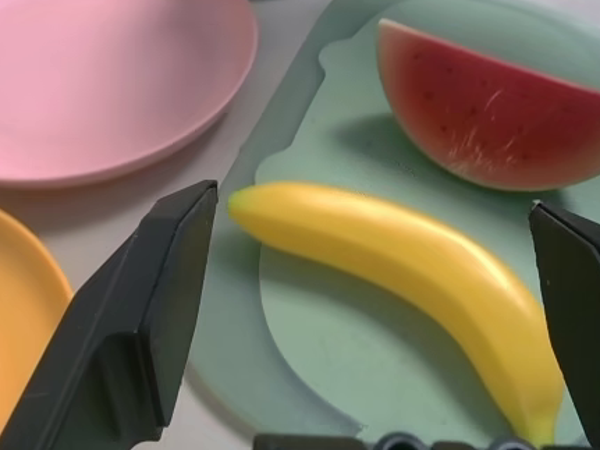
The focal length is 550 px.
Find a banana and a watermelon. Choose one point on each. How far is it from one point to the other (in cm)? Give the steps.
Banana: pixel (407, 252), depth ≈ 23.5 cm
Watermelon: pixel (510, 127), depth ≈ 27.0 cm
Offset in the image plane ≈ 8.0 cm
Depth offset = 27.0 - 23.5 = 3.5 cm
Distance = sqrt(offset in the image plane^2 + depth offset^2) = sqrt(8.0^2 + 3.5^2) = 8.7 cm
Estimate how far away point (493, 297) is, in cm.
22.5
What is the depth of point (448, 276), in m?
0.23
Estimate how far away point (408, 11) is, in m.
0.38
